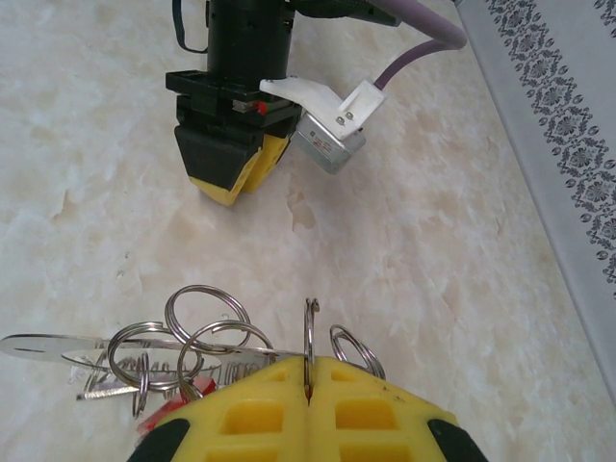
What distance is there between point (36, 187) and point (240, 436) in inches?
10.93

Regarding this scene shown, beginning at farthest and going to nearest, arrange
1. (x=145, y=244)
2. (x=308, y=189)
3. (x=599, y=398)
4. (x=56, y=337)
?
(x=599, y=398) → (x=308, y=189) → (x=145, y=244) → (x=56, y=337)

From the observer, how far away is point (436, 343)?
38.3cm

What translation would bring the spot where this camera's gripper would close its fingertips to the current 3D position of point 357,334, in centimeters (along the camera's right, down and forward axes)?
(4.4, 5.4, 24.9)

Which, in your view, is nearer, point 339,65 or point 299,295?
point 299,295

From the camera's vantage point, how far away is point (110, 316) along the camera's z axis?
9.98 inches

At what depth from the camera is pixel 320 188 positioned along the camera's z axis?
1.277ft

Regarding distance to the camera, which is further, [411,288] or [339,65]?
[339,65]

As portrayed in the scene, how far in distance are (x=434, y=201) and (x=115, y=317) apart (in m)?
0.374

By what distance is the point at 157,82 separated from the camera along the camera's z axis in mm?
344

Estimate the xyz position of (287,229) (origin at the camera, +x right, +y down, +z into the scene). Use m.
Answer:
(-0.019, -0.005, 0.350)

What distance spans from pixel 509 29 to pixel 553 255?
433mm

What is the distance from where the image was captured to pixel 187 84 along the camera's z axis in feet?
0.780

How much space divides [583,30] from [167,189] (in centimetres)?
67.6

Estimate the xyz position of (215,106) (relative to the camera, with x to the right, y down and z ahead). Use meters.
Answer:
(-0.059, -0.081, 0.239)

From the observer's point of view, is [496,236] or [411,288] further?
[496,236]

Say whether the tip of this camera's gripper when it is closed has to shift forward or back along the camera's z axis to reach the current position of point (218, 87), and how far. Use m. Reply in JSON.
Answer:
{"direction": "forward", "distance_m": 0.140}

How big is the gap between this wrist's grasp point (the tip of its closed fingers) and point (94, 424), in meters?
0.203

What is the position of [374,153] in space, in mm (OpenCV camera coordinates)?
(80, -97, 453)

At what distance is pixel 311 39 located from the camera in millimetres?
481

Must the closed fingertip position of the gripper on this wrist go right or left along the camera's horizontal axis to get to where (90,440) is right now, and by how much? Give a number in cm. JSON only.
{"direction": "left", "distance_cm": 13.0}

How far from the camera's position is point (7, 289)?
0.762 feet

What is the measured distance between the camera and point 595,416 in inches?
18.12

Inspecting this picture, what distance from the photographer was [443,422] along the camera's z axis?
0.063 metres

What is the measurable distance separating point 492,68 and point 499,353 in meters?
0.556

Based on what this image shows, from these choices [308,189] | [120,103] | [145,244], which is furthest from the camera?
[308,189]

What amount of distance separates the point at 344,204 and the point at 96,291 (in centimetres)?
24.0
